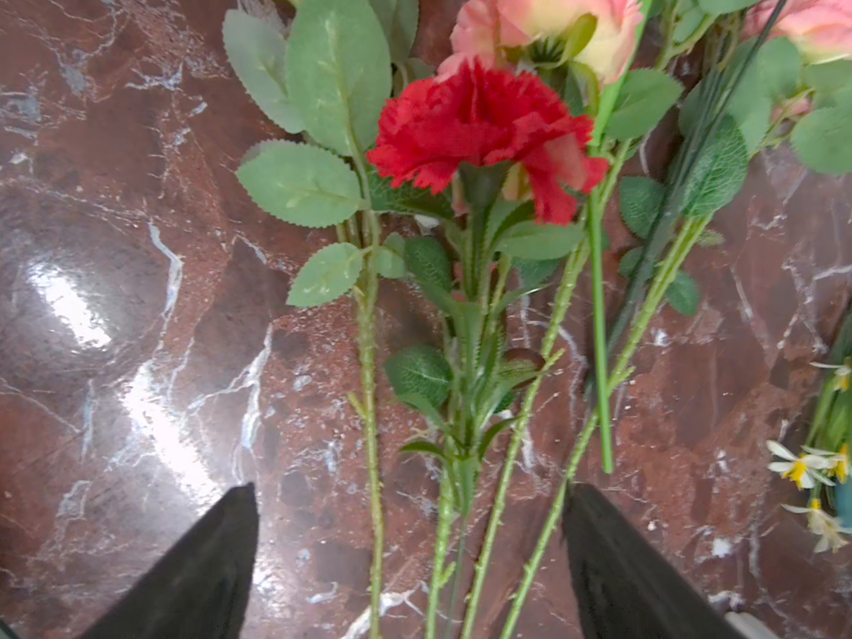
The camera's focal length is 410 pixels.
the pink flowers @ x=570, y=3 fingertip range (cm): 16.5
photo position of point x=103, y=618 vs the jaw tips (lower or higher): lower
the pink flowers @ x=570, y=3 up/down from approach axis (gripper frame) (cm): up: 10.3
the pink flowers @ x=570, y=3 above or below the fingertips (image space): above
